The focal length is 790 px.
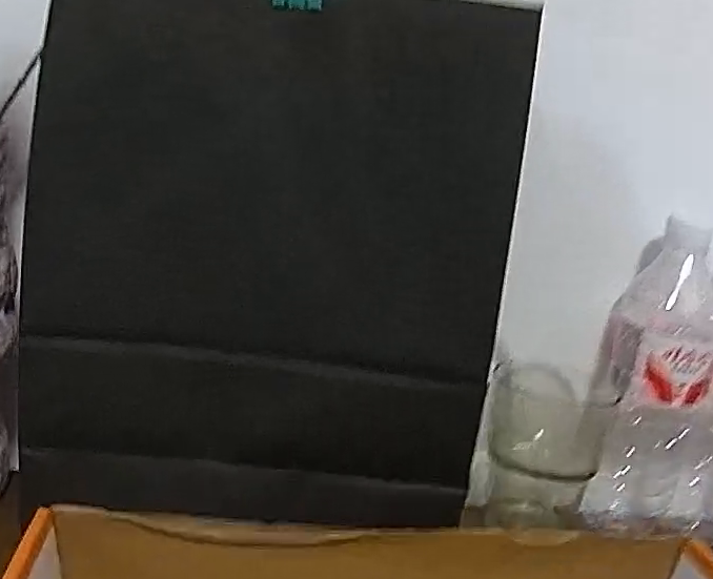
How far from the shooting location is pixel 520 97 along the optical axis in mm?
386

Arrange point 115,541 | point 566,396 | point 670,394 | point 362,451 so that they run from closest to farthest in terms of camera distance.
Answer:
1. point 115,541
2. point 362,451
3. point 670,394
4. point 566,396

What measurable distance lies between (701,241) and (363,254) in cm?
24.1

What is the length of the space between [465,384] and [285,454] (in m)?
0.106

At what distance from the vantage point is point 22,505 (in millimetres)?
413

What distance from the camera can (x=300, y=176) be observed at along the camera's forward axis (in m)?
0.400

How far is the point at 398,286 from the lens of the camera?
408mm

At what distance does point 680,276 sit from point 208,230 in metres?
0.306

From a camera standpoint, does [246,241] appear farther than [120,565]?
Yes

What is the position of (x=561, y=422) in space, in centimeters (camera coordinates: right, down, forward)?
(14.1, 8.9, 52.6)

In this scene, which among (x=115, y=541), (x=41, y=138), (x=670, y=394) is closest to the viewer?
(x=115, y=541)

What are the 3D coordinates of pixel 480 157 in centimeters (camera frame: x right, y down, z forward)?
(6.2, -6.8, 39.4)

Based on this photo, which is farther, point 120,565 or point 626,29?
point 626,29

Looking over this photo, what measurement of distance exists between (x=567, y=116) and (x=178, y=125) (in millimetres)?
260

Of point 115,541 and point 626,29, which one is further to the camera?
point 626,29

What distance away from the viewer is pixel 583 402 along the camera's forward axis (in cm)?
53.6

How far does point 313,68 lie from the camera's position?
15.48 inches

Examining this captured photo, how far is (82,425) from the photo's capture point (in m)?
0.413

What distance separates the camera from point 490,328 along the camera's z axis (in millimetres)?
409

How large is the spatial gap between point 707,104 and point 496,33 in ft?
0.717

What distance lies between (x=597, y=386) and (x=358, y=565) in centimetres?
25.7

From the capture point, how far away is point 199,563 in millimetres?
348

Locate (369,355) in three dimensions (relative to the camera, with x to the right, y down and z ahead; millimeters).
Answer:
(7, 35, 415)
